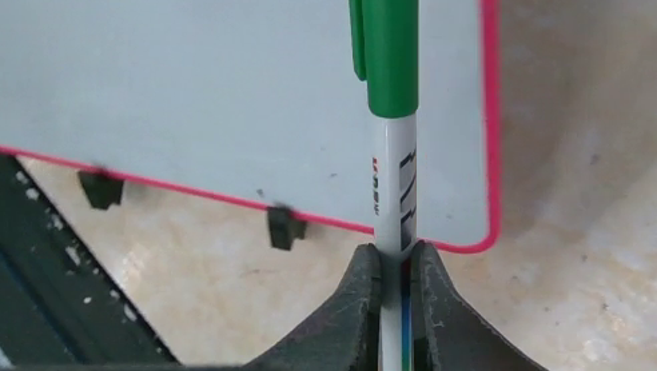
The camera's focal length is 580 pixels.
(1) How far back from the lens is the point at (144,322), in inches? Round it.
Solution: 18 in, roughly.
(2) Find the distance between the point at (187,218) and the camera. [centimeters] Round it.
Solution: 43 cm or so.
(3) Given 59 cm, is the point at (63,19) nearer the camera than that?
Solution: yep
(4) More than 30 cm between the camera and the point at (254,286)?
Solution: yep
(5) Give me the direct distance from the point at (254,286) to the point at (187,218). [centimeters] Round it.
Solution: My estimate is 7 cm.
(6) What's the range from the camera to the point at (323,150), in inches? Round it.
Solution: 12 in from the camera.
